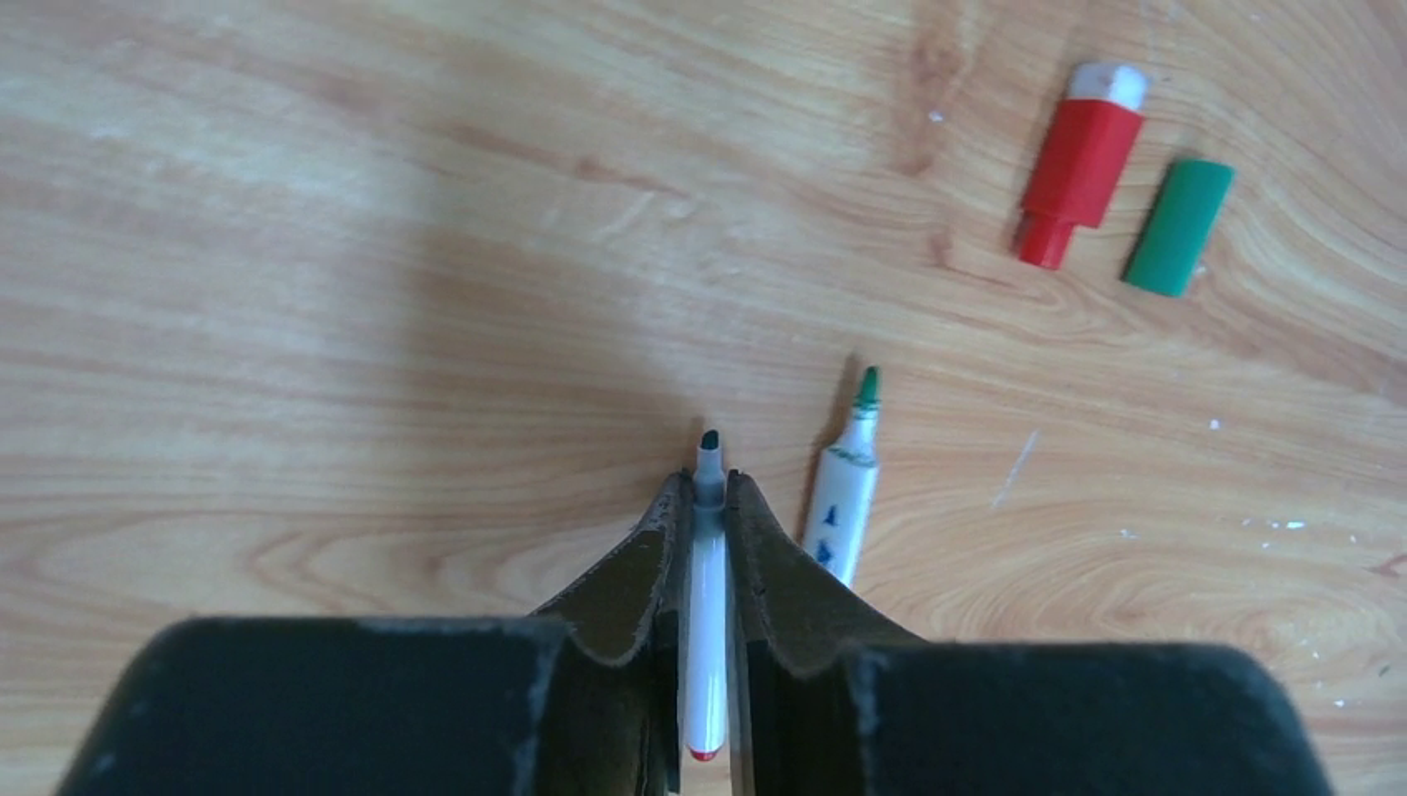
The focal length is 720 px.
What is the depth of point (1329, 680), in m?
0.290
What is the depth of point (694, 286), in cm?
13.8
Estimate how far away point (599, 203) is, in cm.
12.6
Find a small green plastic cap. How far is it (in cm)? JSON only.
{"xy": [1198, 178], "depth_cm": 16.1}
